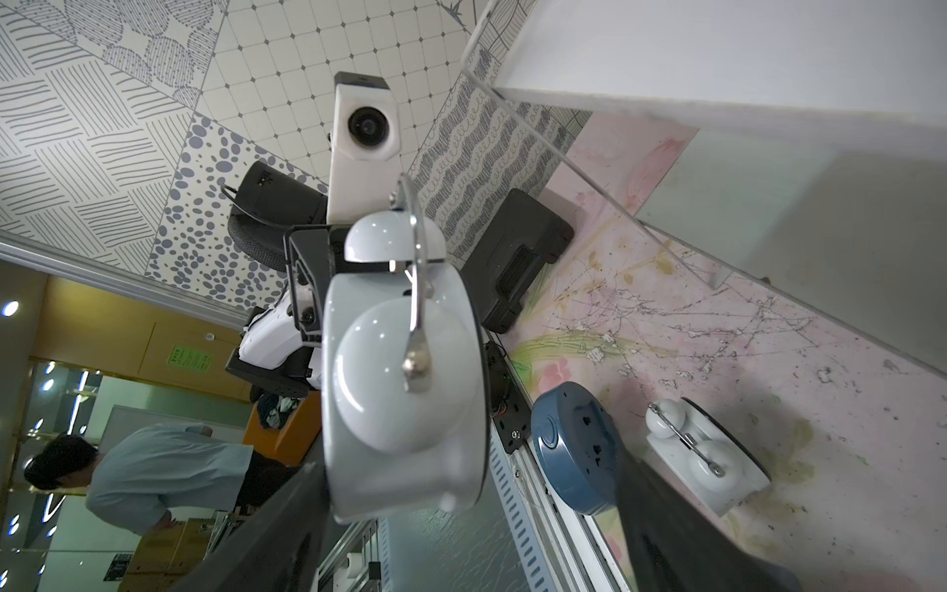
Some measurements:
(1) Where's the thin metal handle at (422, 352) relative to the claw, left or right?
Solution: left
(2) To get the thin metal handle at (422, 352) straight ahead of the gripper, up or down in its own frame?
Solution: up
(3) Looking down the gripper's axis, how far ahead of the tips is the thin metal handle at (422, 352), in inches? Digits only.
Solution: 0.2
